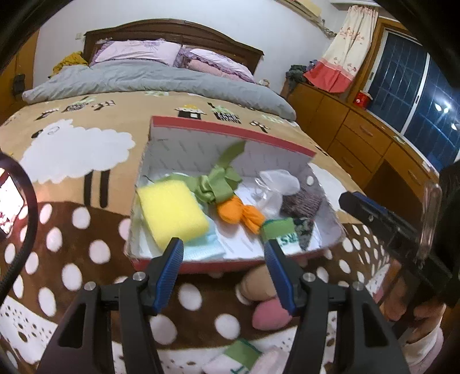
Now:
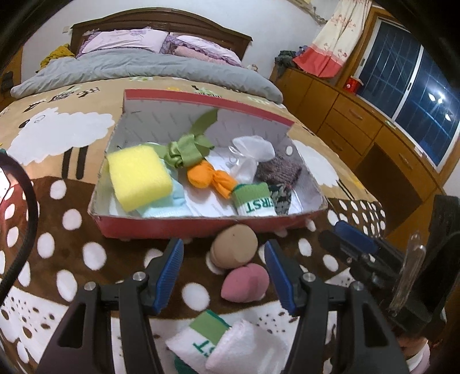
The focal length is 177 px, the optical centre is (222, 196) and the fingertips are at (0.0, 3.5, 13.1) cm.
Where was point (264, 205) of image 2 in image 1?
[291, 241]
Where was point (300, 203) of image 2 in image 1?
[319, 233]
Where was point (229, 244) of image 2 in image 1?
[261, 280]
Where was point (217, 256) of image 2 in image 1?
[249, 290]
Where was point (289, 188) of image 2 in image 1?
[312, 222]
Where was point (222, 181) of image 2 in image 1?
[252, 217]
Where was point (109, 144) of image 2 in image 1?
[139, 177]
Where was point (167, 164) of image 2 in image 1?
[198, 199]
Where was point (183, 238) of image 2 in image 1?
[216, 273]
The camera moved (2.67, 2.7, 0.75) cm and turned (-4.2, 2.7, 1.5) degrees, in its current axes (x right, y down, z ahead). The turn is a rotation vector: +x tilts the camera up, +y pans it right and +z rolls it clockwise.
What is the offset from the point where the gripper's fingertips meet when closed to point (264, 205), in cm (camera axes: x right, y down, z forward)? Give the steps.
Match in image 1: (291, 241)
Lens distortion: too large to triangulate
Depth by eye ≈ 19.9 cm
Right of the camera ≈ 4.9 cm
Down from the camera ≈ 1.0 cm
Offset = (right, down, depth) - fingertips = (4.9, 1.0, 19.9) - (0.0, 3.5, 13.1) = (4.9, -2.5, 6.8) cm
Between the fingers? no
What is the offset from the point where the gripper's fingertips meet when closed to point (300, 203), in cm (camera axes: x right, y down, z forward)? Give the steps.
Match in image 1: (319, 233)
Lens distortion: too large to triangulate
Depth by eye ≈ 26.8 cm
Right of the camera ≈ 12.7 cm
Down from the camera ≈ 1.1 cm
Offset = (right, down, depth) - fingertips = (12.7, 1.1, 26.8) - (0.0, 3.5, 13.1) = (12.7, -2.4, 13.7) cm
Between the fingers? no
